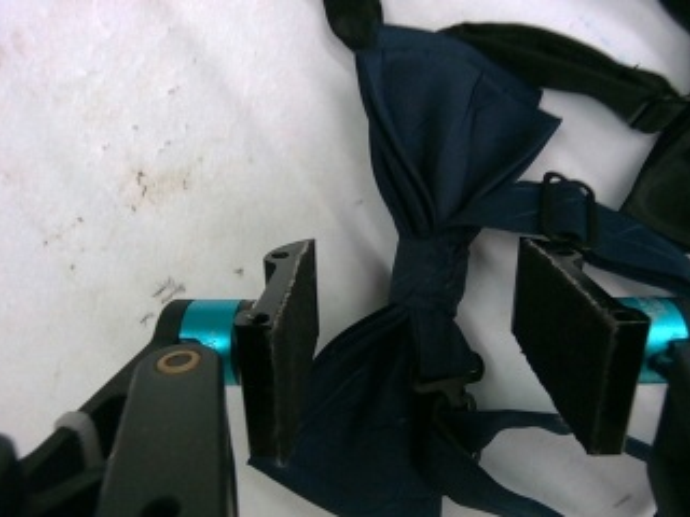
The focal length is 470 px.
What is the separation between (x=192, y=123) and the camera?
0.139 metres

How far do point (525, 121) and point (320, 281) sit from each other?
0.212 ft

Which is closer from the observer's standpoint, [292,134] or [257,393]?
[257,393]

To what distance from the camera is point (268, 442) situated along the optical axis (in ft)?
0.231

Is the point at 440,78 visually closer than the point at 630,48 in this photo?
Yes

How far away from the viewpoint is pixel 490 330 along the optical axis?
119 millimetres

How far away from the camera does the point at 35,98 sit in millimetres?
149

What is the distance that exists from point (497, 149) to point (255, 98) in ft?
0.247

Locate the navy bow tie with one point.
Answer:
(430, 216)

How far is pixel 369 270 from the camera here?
0.126 meters

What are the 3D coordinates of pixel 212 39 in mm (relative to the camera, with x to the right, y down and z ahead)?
(-40, -66, 142)

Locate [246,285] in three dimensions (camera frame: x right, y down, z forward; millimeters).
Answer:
(-27, 7, 131)

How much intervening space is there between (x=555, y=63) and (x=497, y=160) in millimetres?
40

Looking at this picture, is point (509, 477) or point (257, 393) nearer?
point (257, 393)

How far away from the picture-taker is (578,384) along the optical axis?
70mm

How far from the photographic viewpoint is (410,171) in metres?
0.091

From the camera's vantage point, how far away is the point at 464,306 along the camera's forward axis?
12.1cm
